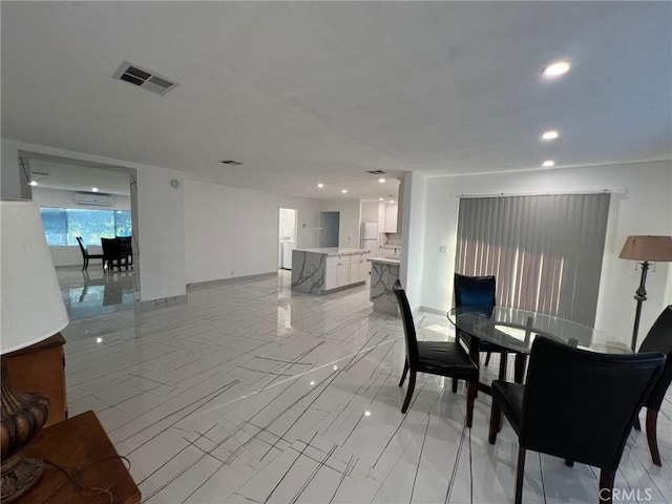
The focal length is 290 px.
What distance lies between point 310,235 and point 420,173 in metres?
5.34

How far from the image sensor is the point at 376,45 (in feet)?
4.87

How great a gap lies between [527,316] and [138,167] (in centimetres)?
571

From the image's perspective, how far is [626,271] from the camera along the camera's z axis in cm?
359

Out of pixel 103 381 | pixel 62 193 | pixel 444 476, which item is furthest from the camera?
pixel 62 193

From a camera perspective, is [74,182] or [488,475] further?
[74,182]

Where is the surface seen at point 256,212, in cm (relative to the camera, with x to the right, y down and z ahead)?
(-210, -104, 773)

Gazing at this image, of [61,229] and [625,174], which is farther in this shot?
[61,229]

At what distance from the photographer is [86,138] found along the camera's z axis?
332 centimetres

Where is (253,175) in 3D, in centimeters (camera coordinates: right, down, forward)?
(-154, -142, 545)

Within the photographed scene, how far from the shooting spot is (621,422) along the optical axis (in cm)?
140

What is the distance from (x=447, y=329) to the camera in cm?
427

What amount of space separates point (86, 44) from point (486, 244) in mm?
4815

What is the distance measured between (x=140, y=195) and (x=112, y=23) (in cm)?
389

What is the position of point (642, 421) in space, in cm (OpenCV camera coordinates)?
(246, 136, 234)

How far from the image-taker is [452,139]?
2924 millimetres

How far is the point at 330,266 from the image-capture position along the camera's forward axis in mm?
6266

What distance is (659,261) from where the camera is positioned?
10.4 feet

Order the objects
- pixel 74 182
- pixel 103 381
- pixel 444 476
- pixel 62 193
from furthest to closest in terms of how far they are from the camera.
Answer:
pixel 62 193, pixel 74 182, pixel 103 381, pixel 444 476

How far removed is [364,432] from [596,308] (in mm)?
3618

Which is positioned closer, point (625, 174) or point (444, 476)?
point (444, 476)

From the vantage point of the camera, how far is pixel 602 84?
70.3 inches

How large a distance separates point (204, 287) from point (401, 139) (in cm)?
546
